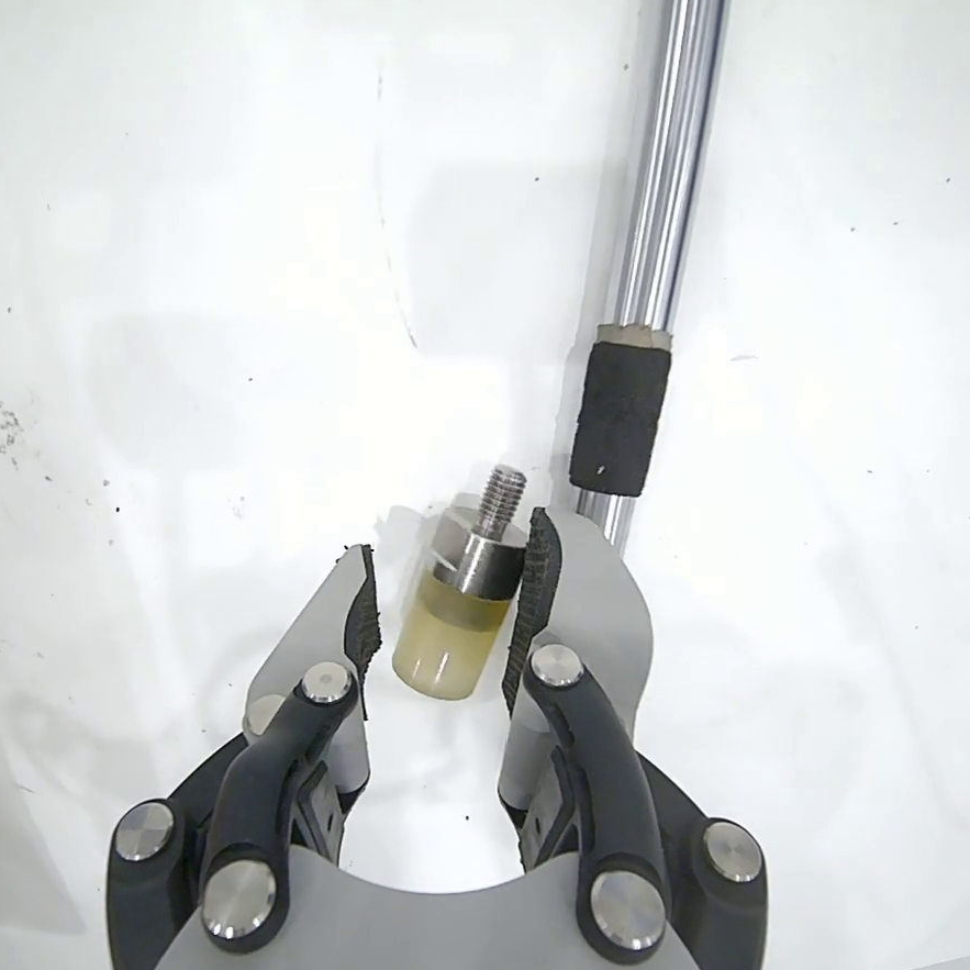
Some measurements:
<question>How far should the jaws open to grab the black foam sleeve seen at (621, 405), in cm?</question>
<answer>1.8 centimetres</answer>
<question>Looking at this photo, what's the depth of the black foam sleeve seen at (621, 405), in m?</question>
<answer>0.116 metres</answer>
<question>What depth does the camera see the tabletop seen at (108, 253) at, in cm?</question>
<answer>13.1 centimetres</answer>
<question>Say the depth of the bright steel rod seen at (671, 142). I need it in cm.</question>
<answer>10.5 centimetres</answer>
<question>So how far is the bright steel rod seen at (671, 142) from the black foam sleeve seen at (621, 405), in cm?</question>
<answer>5.5 centimetres</answer>
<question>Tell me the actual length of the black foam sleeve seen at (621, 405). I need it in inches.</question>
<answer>1.3 inches</answer>
